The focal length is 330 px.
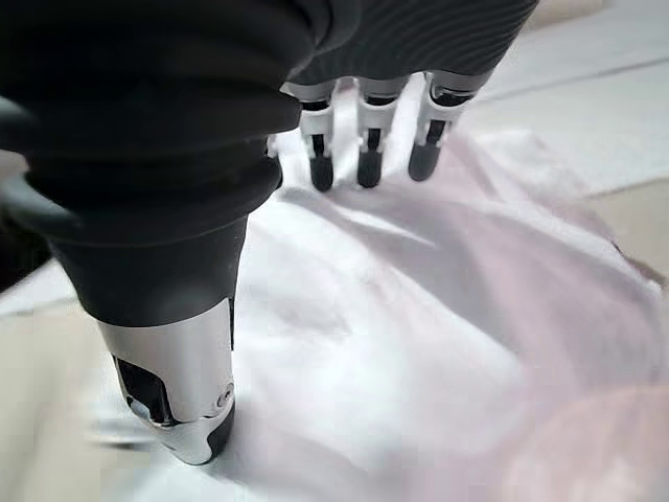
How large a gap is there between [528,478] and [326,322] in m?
0.098

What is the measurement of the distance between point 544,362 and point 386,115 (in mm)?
135

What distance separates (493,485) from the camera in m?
0.125

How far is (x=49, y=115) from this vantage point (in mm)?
44

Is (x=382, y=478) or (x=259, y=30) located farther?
(x=382, y=478)

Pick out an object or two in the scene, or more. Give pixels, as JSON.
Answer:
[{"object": "white cloth", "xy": [418, 314]}]

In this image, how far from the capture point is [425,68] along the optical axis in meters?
0.101

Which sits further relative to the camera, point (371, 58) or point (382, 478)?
point (382, 478)

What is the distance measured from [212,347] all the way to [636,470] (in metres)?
0.159

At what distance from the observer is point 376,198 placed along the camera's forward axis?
0.206 meters

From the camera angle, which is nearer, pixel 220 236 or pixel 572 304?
pixel 220 236

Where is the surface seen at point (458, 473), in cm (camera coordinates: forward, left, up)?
(12.8, -5.4, -8.0)

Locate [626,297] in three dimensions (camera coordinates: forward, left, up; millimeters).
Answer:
(147, -137, -14)

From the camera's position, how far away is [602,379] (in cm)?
13.3

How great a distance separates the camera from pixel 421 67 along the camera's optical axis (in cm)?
10.0

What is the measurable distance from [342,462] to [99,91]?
0.142 metres

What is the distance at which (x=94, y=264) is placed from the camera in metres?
0.064

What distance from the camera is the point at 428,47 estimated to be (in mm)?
91
